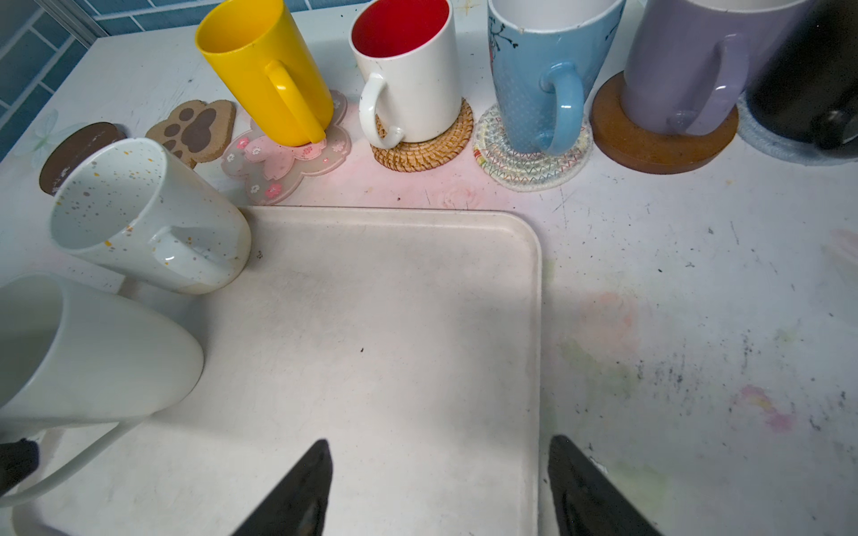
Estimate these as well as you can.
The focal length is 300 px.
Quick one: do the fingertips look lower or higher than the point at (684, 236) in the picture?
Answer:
The fingertips are lower in the picture.
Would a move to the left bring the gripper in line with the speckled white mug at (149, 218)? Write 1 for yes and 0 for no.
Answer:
1
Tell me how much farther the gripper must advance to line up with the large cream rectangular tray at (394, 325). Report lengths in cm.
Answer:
Approx. 13.4 centimeters.
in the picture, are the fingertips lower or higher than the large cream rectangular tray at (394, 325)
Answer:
In the picture, the fingertips appear lower than the large cream rectangular tray at (394, 325).
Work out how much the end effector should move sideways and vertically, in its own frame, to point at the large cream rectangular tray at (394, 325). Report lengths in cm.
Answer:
It's 3.2 centimeters left and 5.0 centimeters down in the gripper's frame.
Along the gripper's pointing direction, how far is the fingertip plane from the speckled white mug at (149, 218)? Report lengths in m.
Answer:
It's 0.130 meters.
